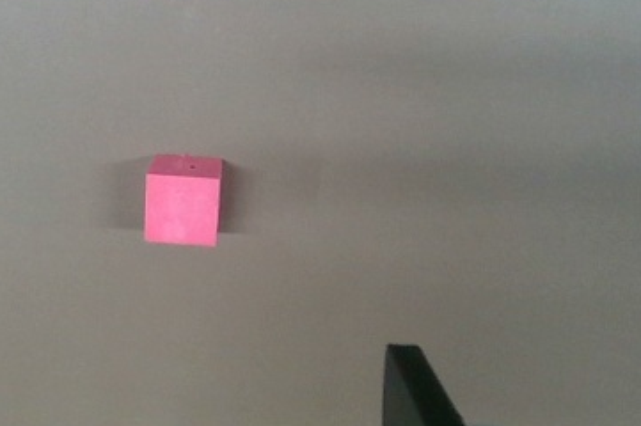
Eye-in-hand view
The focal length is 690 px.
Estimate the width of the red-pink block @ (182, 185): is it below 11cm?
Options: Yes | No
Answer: Yes
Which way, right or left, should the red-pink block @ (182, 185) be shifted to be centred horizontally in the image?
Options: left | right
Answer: right
